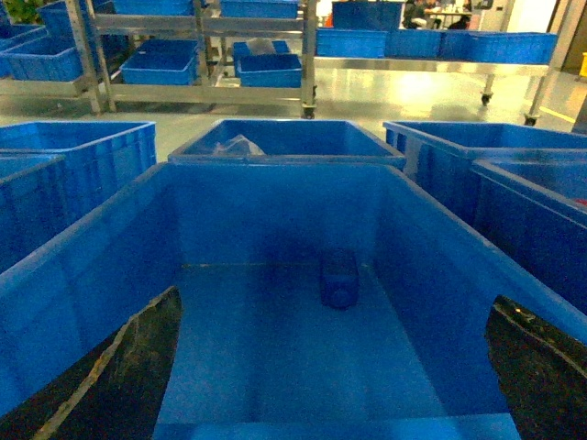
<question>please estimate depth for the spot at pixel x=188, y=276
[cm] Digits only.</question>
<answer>52.4</answer>
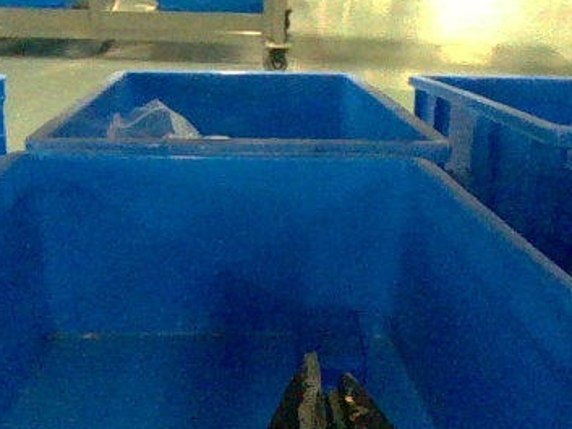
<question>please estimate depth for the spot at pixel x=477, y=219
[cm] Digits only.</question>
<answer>38.0</answer>
